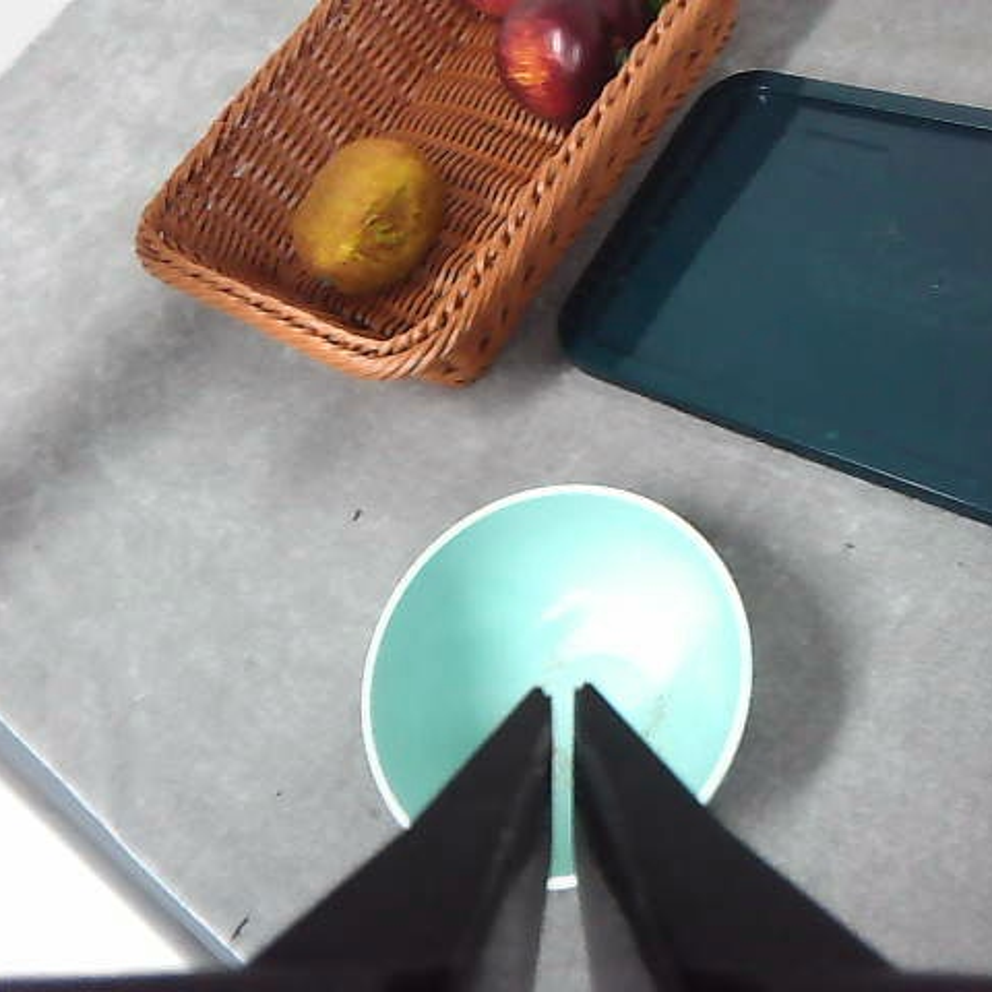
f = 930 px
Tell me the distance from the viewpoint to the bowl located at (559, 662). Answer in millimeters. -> ~329 millimeters.
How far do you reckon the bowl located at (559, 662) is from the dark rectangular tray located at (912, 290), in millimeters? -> ~190 millimeters.
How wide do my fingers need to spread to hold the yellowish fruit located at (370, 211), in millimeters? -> ~56 millimeters.
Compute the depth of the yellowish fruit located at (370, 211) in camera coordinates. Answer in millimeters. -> ~389 millimeters.
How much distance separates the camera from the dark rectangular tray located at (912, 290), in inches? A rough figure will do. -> ~14 inches.
